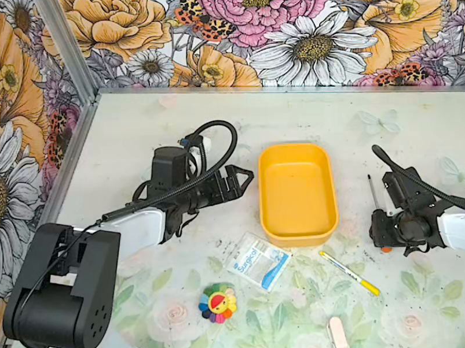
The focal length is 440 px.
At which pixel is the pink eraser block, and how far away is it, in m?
(341, 344), 0.791 m
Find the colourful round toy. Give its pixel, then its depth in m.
(218, 302), 0.849 m
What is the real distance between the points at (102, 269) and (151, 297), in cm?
43.6
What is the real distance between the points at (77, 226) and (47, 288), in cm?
7.5
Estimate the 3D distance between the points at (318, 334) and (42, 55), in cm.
88.0
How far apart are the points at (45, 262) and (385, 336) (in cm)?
61.8
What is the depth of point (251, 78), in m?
1.25
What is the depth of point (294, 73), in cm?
124.4
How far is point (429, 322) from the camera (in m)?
0.84
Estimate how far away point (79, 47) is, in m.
1.17
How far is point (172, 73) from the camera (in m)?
1.24
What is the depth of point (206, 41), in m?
1.15
